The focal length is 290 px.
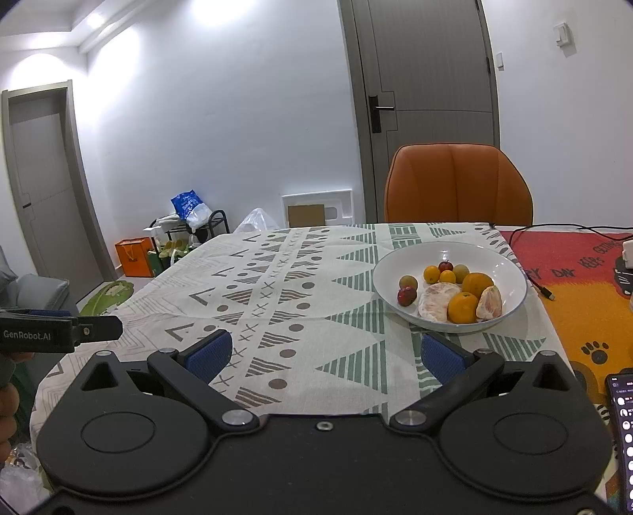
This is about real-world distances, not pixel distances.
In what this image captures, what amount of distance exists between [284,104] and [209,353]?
187.2cm

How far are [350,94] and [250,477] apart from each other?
185.6 centimetres

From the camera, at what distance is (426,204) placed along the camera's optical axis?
0.825m

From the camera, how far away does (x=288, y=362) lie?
30.9 cm

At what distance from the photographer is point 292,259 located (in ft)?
1.779

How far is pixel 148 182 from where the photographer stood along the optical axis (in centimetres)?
206.5

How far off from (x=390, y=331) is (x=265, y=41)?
193.5cm

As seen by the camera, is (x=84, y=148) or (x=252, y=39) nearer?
(x=252, y=39)

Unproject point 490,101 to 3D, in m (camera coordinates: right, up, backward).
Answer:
(1.009, 0.973, -1.400)

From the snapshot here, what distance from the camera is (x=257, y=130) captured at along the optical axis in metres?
1.766

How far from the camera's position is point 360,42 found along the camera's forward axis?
140.5 cm

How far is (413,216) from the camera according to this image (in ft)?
2.640

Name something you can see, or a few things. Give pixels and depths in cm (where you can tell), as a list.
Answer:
- phone (623, 432)
- segment (489, 303): 28.1 cm

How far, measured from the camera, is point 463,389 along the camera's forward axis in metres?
0.066

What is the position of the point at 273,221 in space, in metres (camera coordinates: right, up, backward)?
(-0.343, 0.264, -1.937)

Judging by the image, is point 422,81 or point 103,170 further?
point 103,170

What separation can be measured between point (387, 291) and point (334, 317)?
7.7cm

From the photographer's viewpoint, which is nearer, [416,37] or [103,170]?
[416,37]
